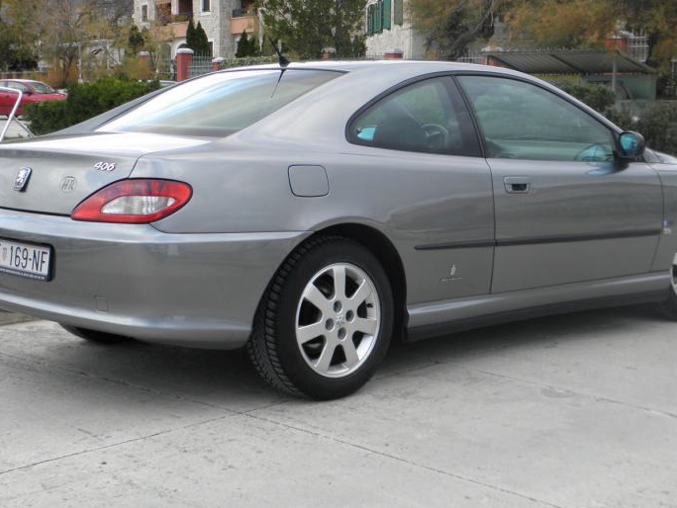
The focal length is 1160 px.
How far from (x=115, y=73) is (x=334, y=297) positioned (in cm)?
4453

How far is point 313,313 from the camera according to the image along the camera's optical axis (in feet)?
15.4

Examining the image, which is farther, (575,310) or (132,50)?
(132,50)

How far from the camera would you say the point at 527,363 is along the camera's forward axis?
549 centimetres

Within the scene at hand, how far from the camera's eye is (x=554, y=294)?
564 centimetres

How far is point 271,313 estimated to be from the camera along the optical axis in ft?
14.8

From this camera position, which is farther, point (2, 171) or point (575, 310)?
point (575, 310)

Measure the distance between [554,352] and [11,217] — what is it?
2.68 metres

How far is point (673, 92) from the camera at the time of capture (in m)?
29.3

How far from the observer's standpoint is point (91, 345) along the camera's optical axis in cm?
582

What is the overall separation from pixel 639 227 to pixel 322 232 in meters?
2.06

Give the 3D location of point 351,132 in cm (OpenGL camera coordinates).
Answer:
(6, 52, -493)

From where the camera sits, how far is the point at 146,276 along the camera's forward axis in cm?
429

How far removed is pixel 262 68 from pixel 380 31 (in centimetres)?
4141

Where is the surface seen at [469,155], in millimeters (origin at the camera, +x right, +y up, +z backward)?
(603, 453, -5306)

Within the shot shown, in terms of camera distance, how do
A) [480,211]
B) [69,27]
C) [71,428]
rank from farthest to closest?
[69,27]
[480,211]
[71,428]

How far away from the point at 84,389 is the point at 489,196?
6.52ft

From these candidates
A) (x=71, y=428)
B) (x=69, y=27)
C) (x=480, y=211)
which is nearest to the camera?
(x=71, y=428)

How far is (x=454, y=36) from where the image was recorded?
3791cm

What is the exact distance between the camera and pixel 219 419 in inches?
178

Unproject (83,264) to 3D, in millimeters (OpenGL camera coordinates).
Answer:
(-967, -39, -4395)

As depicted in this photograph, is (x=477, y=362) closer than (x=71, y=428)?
No

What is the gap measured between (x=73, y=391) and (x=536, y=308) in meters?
2.22
